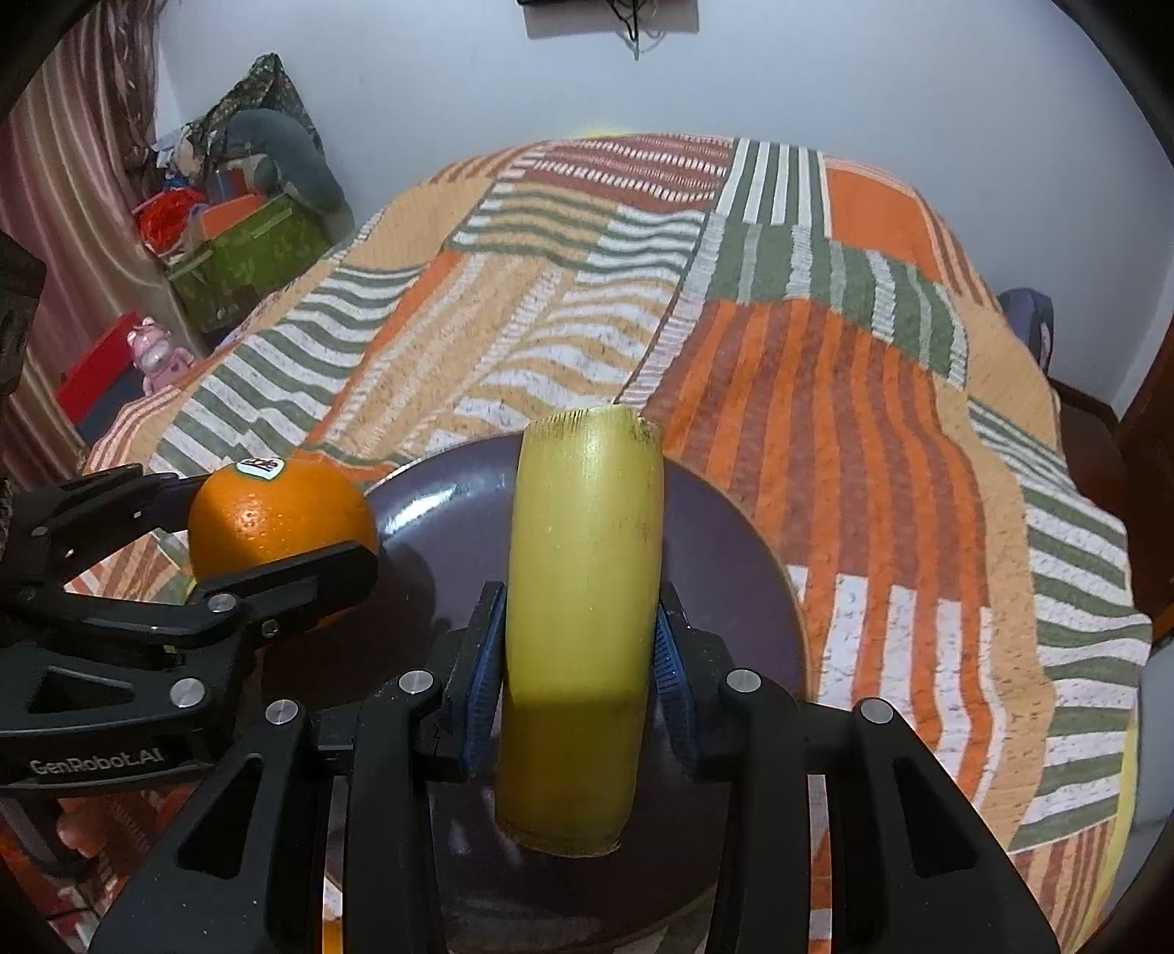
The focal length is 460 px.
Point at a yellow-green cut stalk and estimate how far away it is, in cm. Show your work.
Pixel: (588, 498)
Edges: (506, 625), (652, 635)
Apparent size = sqrt((652 - 506)^2 + (635 - 625)^2) = 146 px
Real size ≈ 3.3 cm
Distance = focal length * real size / apparent size = 460 * 3.3 / 146 = 10.4 cm
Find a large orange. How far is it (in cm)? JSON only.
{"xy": [258, 511], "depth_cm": 10.0}
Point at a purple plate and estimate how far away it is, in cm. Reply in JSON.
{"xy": [442, 514], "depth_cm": 17.9}
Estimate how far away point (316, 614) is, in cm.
9.2
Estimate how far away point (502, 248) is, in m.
0.310
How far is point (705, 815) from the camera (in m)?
0.098
